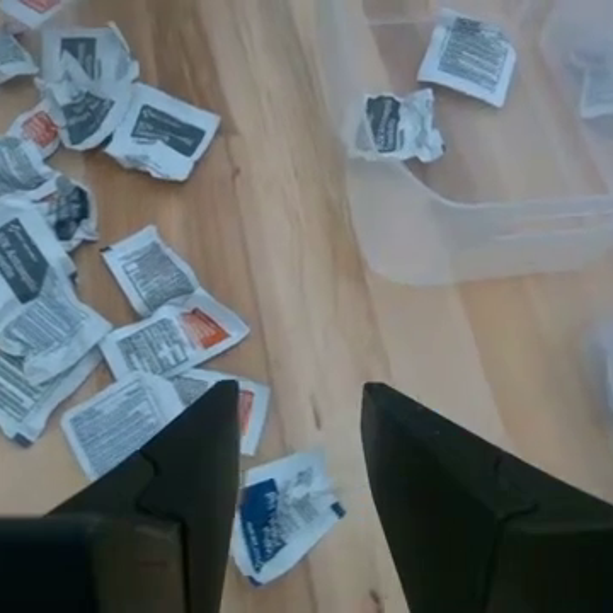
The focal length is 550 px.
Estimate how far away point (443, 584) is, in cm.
7.2
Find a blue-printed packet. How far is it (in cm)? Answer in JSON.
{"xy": [280, 501], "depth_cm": 22.5}
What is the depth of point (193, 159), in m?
0.29
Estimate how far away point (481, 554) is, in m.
0.06
